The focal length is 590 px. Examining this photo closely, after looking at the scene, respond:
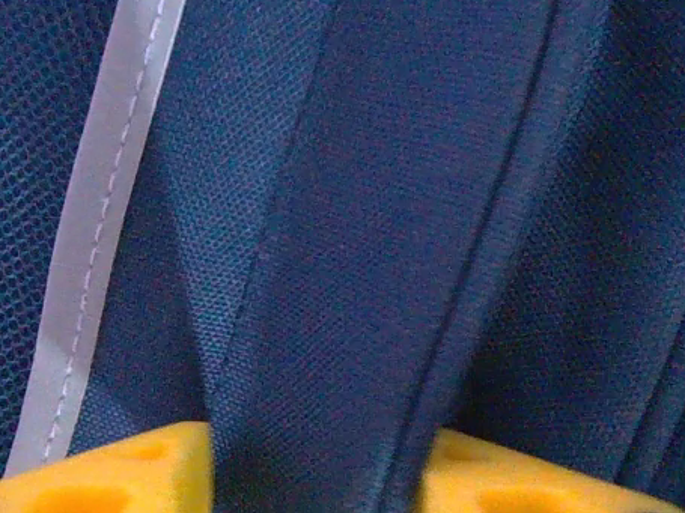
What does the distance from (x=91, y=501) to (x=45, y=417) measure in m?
0.034

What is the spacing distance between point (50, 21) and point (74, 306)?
4.7 centimetres

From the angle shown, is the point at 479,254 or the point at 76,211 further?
the point at 76,211

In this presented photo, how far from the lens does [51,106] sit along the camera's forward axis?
9.1cm

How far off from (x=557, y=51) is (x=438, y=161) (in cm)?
1.8

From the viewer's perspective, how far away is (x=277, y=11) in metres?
0.087

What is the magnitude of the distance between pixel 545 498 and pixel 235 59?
7.3 centimetres

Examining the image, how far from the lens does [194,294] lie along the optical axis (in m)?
0.091

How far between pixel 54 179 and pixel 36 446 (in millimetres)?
45

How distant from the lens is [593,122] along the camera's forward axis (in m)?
0.094

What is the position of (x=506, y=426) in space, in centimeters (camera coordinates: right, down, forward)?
(2.6, 2.7, 9.8)

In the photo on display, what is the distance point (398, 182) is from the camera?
0.075 m

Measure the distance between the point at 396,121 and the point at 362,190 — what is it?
1.0 cm

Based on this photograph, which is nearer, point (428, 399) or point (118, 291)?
point (428, 399)

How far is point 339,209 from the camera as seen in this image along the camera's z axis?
0.265 feet

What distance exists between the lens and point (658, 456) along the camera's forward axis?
0.301 feet

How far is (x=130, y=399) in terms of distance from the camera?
0.096 meters

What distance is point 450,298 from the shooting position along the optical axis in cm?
7.1

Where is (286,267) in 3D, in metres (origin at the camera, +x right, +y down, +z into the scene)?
(-0.008, 0.001, 0.085)

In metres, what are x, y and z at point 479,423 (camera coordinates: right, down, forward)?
(0.022, 0.027, 0.099)

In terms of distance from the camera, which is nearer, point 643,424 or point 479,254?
point 479,254
